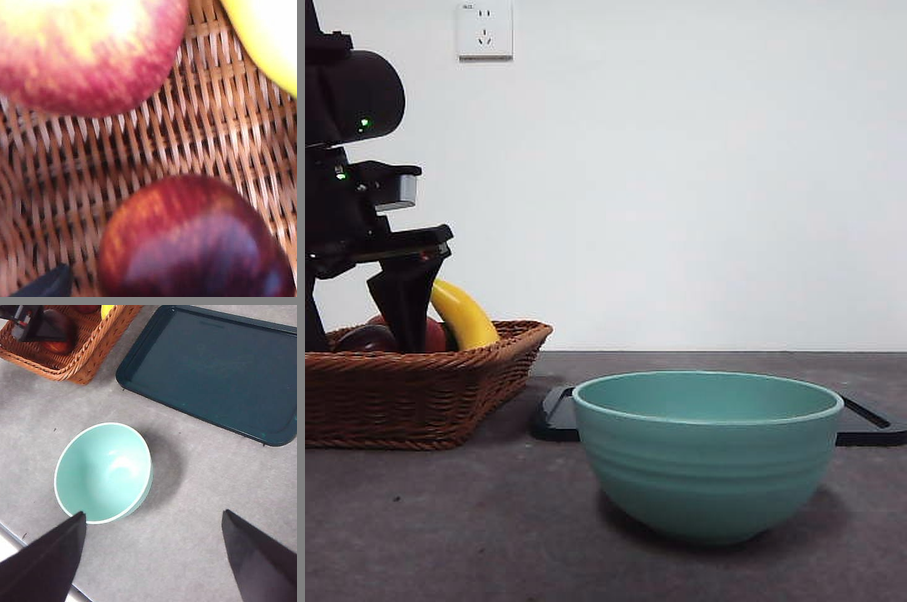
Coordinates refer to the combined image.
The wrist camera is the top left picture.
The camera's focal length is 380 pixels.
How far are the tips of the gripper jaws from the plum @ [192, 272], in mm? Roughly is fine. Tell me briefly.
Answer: I'd put it at 24 mm.
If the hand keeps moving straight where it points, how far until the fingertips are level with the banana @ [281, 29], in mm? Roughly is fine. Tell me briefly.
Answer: 34 mm along the approach axis.
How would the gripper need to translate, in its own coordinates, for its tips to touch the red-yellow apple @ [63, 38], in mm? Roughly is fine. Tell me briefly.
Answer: It needs 31 mm to the left, 71 mm up and 4 mm back.
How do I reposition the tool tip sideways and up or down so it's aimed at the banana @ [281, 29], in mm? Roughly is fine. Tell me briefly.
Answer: It needs 31 mm to the right and 74 mm up.
